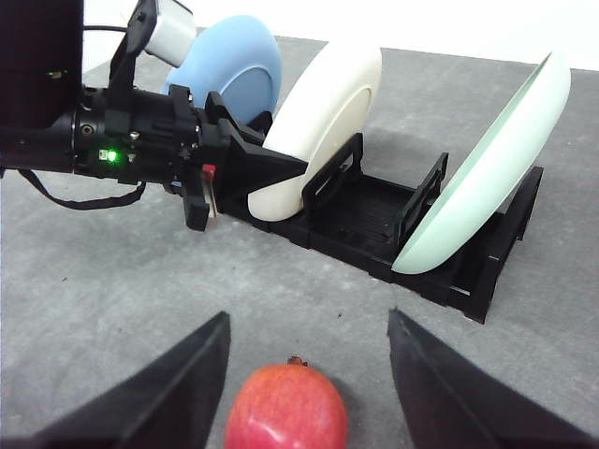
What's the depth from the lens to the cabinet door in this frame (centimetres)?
Not in frame
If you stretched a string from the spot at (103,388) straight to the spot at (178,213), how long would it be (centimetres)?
21.0 cm
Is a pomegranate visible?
Yes
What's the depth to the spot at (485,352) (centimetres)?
32.9 cm
